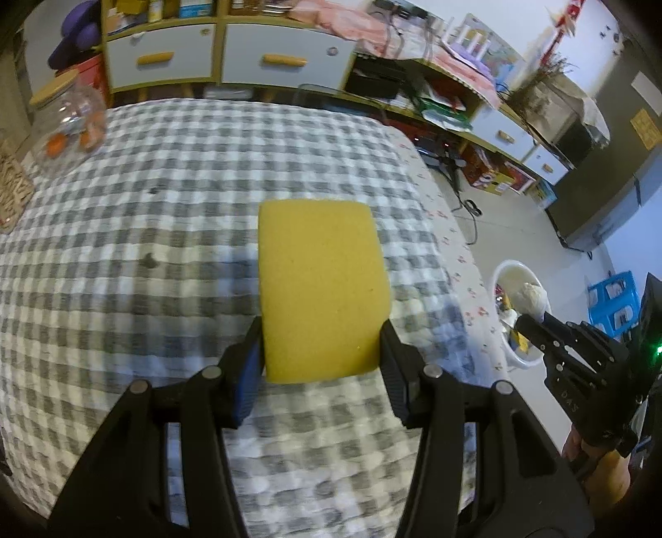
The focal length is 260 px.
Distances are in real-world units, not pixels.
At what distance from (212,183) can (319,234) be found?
19.0cm

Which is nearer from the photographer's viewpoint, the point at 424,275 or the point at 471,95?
the point at 424,275

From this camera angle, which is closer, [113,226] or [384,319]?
[384,319]

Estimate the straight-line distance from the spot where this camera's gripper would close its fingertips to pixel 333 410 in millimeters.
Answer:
95

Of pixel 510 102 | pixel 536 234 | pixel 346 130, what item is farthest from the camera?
pixel 536 234

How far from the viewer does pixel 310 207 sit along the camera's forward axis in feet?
0.401

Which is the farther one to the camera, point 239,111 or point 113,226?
point 239,111

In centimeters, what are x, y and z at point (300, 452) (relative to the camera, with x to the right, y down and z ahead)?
(-1.5, 14.6, 15.3)

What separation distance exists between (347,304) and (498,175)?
122.7cm

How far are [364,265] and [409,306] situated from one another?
0.147m

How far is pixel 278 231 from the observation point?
114 mm

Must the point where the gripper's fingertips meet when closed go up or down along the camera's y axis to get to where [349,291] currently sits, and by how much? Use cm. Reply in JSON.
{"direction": "up", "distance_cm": 2.1}

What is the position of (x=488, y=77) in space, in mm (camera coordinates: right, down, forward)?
(645, -705, 625)

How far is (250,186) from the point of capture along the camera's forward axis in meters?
0.259

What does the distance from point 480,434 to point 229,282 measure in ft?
0.661

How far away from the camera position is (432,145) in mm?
804

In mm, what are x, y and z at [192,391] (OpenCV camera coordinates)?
(-39, 40, 62)

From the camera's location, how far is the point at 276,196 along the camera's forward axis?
262 mm

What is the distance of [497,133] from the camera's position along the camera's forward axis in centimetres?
79.0

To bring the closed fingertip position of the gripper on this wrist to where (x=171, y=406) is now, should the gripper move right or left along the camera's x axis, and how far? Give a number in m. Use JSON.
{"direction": "left", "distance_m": 0.046}

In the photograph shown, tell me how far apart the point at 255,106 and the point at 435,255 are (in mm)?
338

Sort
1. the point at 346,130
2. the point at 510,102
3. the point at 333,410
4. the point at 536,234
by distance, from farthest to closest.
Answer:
1. the point at 536,234
2. the point at 510,102
3. the point at 346,130
4. the point at 333,410

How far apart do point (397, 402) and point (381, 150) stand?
14.19 inches

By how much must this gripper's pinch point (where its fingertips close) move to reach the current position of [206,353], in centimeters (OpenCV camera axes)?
(-8.8, 3.7, 4.2)

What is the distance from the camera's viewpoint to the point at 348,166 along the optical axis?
0.314m

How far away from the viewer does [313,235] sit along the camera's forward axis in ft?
0.382

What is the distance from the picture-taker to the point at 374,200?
0.971 feet
